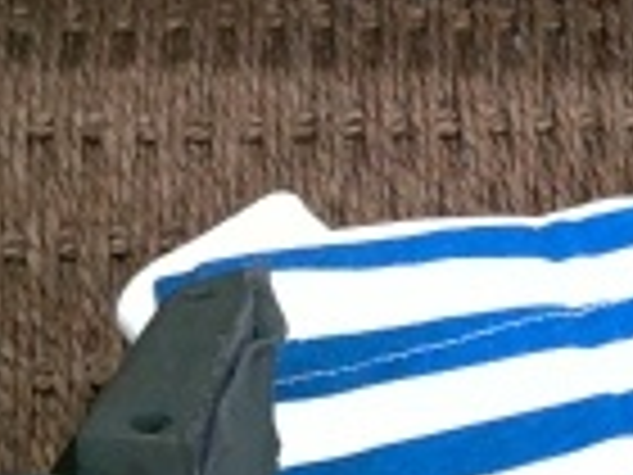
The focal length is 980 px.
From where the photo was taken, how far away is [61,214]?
0.196 metres

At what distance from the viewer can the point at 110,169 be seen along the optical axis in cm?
20.1

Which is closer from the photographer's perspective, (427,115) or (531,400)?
(531,400)

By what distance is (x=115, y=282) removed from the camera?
7.56 inches

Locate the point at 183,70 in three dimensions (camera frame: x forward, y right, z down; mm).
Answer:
(212, -27, -34)

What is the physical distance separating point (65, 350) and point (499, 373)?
80mm

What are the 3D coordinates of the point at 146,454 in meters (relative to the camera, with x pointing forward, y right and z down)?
(0.075, -0.013, 0.016)

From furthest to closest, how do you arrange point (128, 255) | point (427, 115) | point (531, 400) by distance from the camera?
point (427, 115) > point (128, 255) > point (531, 400)

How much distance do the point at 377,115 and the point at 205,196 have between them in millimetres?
41

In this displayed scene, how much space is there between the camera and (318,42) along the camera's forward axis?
221 mm

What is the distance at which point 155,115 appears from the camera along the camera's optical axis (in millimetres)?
208

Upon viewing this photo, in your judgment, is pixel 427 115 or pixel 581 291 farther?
pixel 427 115

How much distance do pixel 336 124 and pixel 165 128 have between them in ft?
0.115

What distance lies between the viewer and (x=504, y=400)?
16.0cm

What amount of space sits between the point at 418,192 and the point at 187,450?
0.138 m

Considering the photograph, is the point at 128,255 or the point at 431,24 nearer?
the point at 128,255

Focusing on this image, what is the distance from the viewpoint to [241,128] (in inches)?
8.22

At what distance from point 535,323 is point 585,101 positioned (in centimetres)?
7.4

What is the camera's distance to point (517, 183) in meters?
0.211

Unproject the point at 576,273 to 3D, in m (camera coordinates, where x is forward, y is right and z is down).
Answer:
(0.181, 0.049, 0.007)

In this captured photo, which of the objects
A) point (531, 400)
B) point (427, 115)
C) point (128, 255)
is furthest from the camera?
point (427, 115)

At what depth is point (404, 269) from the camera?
0.527ft
